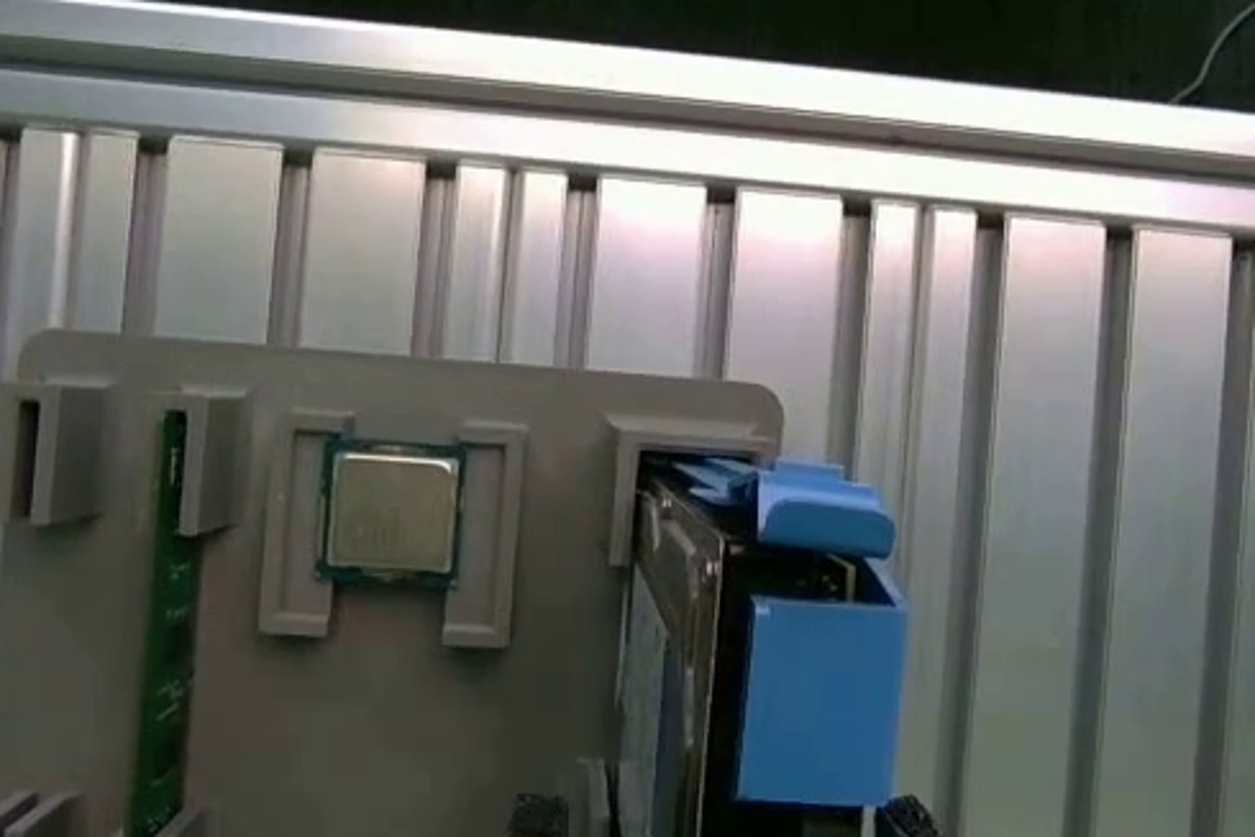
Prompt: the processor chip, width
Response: approx. 33 millimetres

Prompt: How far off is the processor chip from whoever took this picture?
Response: approx. 260 millimetres

